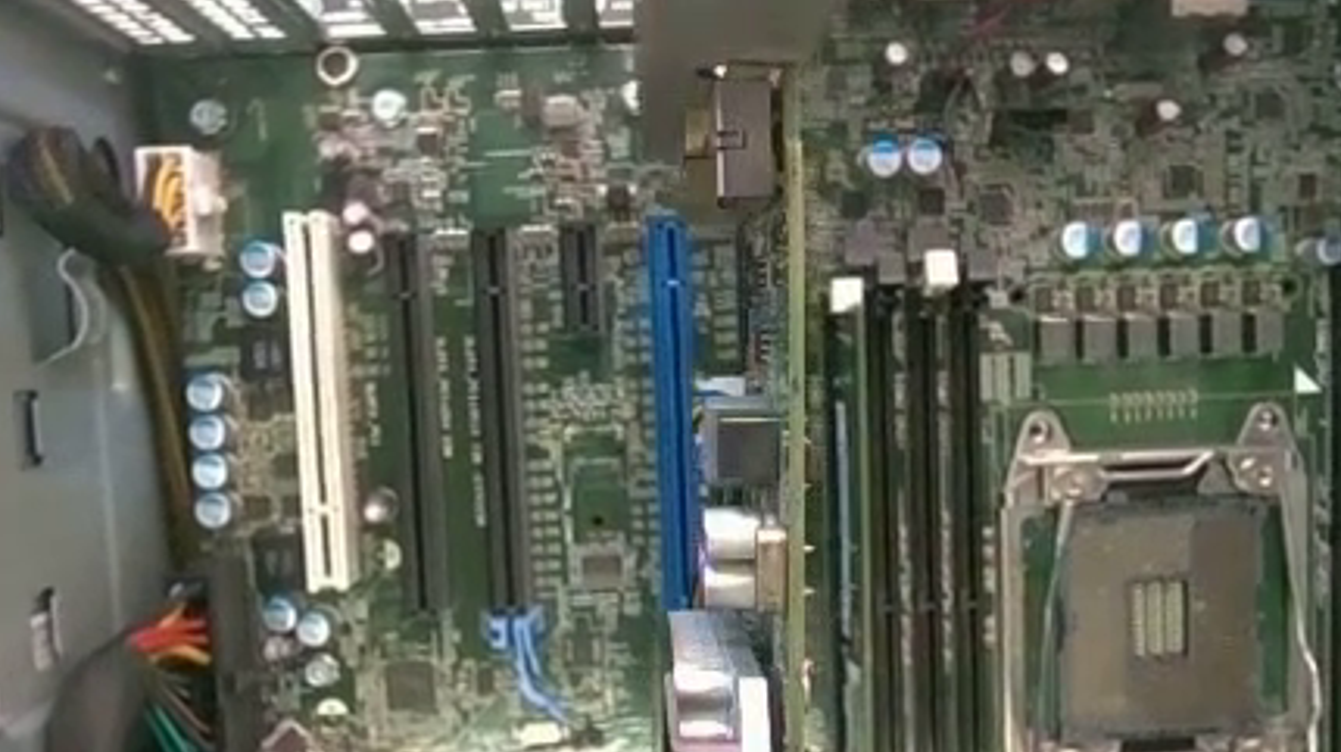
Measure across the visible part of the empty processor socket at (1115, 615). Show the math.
Actual size ≈ 7.4 cm
Edge pixels: (1005, 619), (1301, 610)
Apparent size = sqrt((1301 - 1005)^2 + (619 - 610)^2) = 296 px
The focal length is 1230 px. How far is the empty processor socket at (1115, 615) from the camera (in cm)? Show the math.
Distance from the camera = focal length * actual size / apparent size = 1230 * 7.4 / 296 = 30.8 cm
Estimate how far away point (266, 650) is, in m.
0.285
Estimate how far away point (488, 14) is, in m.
0.264
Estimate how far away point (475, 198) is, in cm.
28.8
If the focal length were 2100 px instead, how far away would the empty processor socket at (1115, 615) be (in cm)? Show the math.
Distance from the camera = focal length * actual size / apparent size = 2100 * 7.4 / 296 = 52.5 cm
